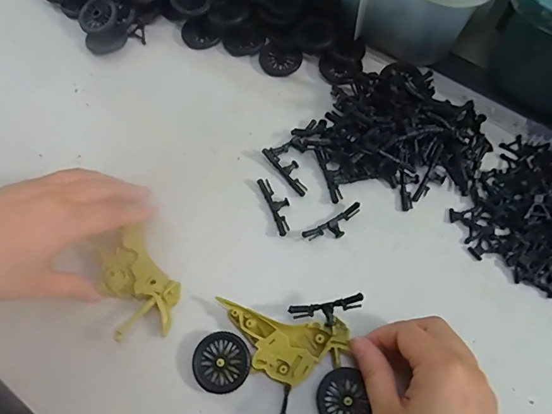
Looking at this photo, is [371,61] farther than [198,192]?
Yes

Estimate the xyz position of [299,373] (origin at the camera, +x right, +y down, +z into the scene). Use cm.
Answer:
(1.5, 10.8, 27.6)

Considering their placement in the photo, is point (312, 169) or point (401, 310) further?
point (312, 169)

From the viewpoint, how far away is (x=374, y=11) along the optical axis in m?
0.354

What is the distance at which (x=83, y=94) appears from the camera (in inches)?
14.95

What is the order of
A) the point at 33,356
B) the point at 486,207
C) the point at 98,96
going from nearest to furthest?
1. the point at 33,356
2. the point at 486,207
3. the point at 98,96

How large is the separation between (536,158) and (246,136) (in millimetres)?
231

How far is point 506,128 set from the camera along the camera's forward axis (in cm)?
35.2

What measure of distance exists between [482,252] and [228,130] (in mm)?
218

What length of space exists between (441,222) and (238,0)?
260 millimetres

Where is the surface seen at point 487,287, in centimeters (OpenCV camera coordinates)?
(15.0, 5.7, 30.5)

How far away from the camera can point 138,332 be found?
296 mm

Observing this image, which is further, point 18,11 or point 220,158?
point 18,11

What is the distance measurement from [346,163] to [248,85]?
115mm

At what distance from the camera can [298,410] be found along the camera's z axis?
0.277 meters

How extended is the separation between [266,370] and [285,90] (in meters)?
0.228

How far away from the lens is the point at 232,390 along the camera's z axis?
0.278 meters

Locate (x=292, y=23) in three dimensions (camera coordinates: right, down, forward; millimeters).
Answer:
(15, -162, 379)

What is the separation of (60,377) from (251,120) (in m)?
0.235

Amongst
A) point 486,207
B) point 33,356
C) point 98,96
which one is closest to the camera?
point 33,356

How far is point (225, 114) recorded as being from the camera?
0.368 metres

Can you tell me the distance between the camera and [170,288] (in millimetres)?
300

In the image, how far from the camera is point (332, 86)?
1.221 feet
